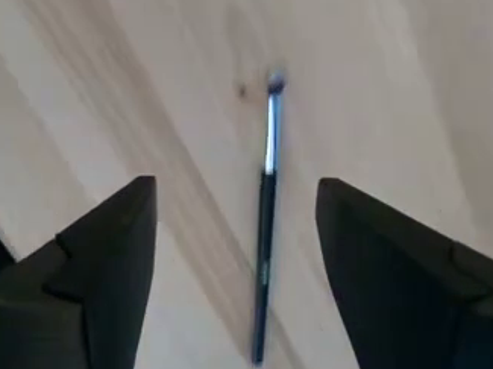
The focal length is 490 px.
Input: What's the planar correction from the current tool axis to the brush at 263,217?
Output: 0.017 m to the right, 0.055 m down
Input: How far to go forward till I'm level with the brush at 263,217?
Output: 0.079 m
